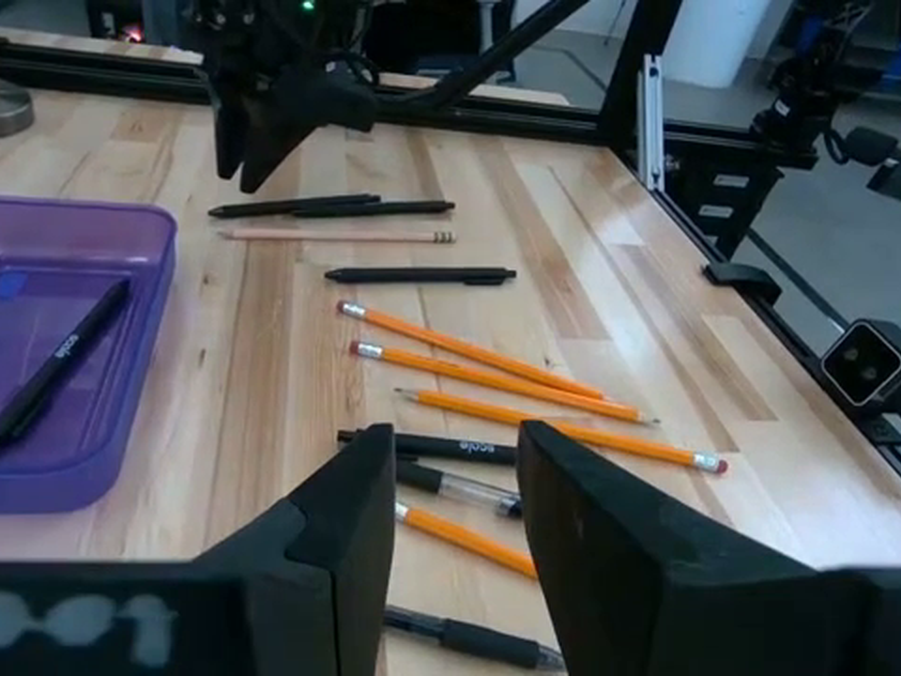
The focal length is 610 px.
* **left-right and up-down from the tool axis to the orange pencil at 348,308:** Left by 0.050 m / down by 0.059 m
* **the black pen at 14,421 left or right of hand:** Left
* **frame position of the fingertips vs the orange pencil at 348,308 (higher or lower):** Lower
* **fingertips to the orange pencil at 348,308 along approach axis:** 0.286 m
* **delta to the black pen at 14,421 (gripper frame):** Left by 0.193 m / down by 0.073 m / forward by 0.153 m
